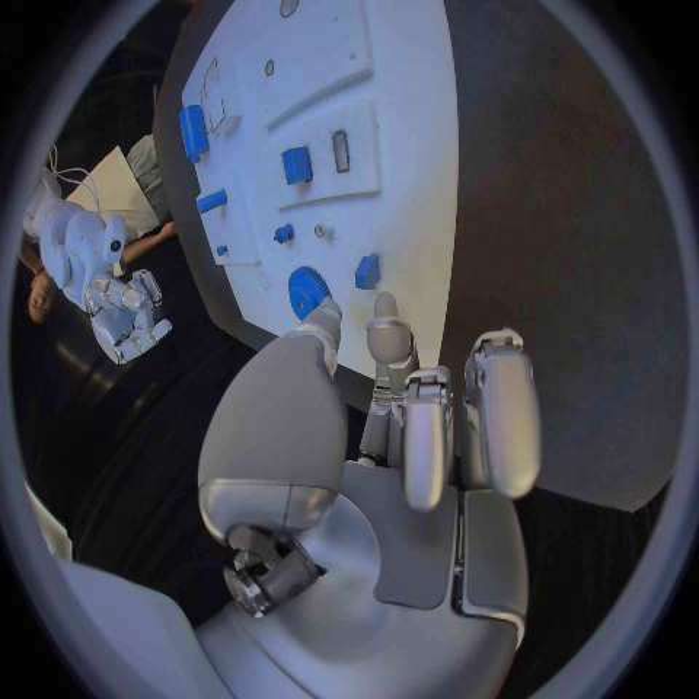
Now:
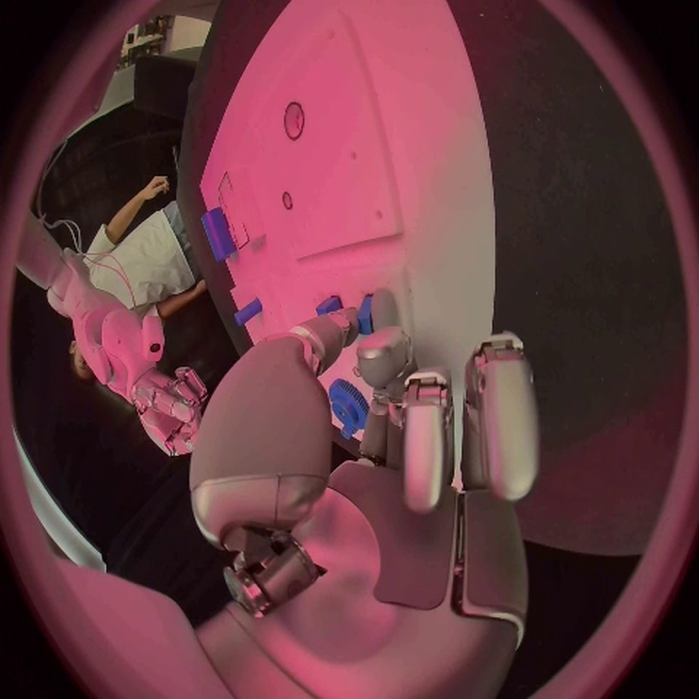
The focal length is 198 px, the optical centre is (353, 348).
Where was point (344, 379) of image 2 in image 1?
[305, 264]
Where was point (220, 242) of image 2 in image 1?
[194, 138]
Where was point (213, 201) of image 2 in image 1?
[192, 105]
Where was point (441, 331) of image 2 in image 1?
[410, 163]
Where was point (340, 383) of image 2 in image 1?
[300, 268]
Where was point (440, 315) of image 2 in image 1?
[408, 145]
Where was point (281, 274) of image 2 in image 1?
[251, 153]
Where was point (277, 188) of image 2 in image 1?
[261, 61]
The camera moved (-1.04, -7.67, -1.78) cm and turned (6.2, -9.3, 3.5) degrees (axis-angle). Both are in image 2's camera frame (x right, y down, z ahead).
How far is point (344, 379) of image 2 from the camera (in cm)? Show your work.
In image 1: (305, 264)
Lens distortion: too large to triangulate
Depth by eye: about 23.2 cm
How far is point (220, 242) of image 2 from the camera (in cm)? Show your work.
In image 1: (194, 138)
Lens distortion: too large to triangulate
Depth by eye: about 22.9 cm
